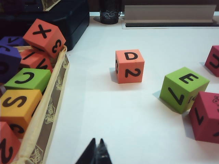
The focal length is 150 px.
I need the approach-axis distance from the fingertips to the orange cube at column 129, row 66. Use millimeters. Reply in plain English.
The along-axis distance from the fingertips to the orange cube at column 129, row 66 works out to 212mm.

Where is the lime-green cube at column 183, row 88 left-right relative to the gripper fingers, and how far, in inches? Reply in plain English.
The left-right offset of the lime-green cube at column 183, row 88 with respect to the end effector is 4.6in to the right.

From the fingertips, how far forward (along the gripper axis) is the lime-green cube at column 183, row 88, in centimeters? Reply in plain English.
The fingertips would draw even with the lime-green cube at column 183, row 88 after a forward move of 13.8cm.

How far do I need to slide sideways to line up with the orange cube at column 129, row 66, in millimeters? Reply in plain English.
To line the gripper up with the orange cube at column 129, row 66, it needs to move 41mm to the right.

